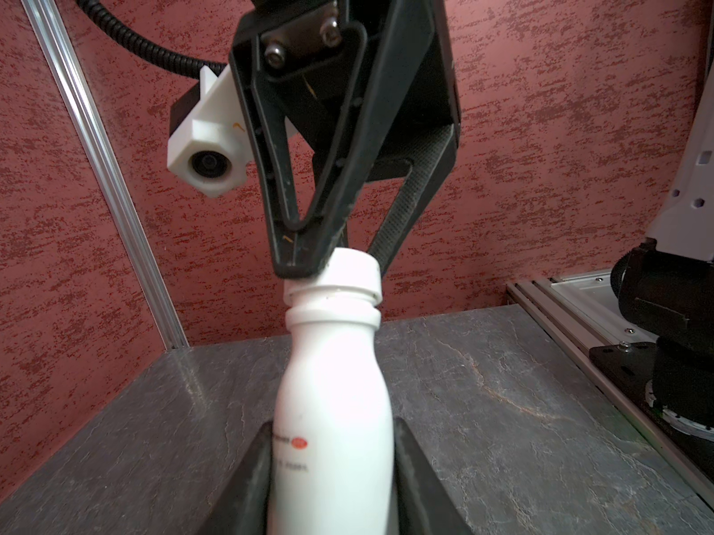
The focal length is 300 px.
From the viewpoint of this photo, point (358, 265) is 8.8cm away.
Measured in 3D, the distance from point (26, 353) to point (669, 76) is 102.3cm.
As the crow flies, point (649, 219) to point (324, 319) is 69.1cm.
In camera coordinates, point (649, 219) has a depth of 55.1cm.
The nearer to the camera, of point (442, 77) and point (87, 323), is point (442, 77).
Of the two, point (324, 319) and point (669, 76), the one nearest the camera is point (324, 319).
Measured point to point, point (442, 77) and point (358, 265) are 7.1cm apart.
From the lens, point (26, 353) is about 40.1cm away.
